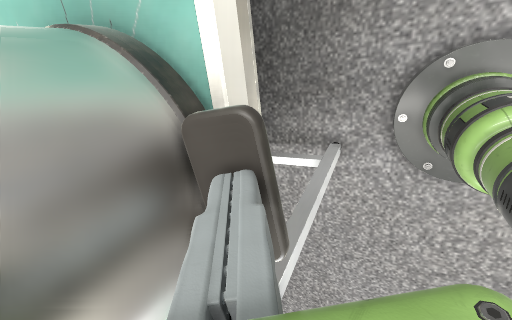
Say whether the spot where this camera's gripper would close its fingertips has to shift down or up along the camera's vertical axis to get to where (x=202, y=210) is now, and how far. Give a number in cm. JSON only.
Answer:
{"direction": "down", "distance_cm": 2.5}

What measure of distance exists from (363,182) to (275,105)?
1.556ft

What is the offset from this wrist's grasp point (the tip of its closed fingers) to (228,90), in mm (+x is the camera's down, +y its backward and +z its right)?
(-55, -17, -8)

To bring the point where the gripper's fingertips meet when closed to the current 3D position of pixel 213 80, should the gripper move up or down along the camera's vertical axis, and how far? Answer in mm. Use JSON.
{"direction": "up", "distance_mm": 61}

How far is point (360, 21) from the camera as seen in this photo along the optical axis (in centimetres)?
76.6

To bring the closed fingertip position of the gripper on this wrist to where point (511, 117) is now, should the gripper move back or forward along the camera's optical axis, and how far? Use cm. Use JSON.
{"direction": "forward", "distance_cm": 30.4}

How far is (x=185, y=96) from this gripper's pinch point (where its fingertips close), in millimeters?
62

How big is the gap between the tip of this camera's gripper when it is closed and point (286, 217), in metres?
1.116

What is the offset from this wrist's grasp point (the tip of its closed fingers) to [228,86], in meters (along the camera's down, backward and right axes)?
(-0.057, -0.017, -0.008)

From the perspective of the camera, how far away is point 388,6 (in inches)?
28.42

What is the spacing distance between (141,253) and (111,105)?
2.95 inches

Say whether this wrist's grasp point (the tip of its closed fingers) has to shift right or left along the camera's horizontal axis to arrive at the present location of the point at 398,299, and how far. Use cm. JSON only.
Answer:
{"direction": "right", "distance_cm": 3.6}

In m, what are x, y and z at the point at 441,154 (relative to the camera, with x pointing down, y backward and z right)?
(-0.016, -0.717, 0.552)

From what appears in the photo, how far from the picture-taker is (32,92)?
0.101m

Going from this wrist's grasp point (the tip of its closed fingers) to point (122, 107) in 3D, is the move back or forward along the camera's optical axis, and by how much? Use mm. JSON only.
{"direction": "back", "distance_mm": 20}

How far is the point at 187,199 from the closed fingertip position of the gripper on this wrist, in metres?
0.034

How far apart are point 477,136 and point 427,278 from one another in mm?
808

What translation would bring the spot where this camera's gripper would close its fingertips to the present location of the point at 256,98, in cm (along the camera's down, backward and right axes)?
(-21.7, -67.4, 1.3)

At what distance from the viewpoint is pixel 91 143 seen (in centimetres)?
10.7

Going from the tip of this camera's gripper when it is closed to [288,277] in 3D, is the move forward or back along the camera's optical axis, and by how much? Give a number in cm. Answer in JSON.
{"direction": "forward", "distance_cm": 28.6}
